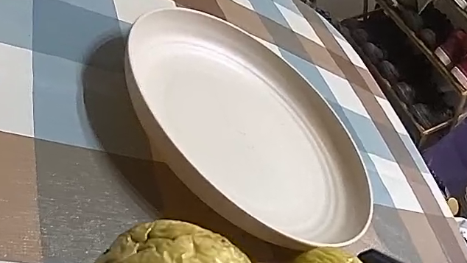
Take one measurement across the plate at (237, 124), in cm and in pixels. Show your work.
Actual size ≈ 22.0 cm
Opposite edges: (135, 22), (354, 241)
Size in pixels = √((354 − 135)² + (241 − 22)²) = 310 px
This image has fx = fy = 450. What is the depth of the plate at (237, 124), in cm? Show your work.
Depth = focal length × actual size ÷ size in pixels = 450 × 22.0 ÷ 310 = 31.9 cm
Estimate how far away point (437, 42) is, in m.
1.70
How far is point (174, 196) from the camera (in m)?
0.27
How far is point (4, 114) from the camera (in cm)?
23.2
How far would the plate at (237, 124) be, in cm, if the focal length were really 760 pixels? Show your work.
Depth = focal length × actual size ÷ size in pixels = 760 × 22.0 ÷ 310 = 53.9 cm
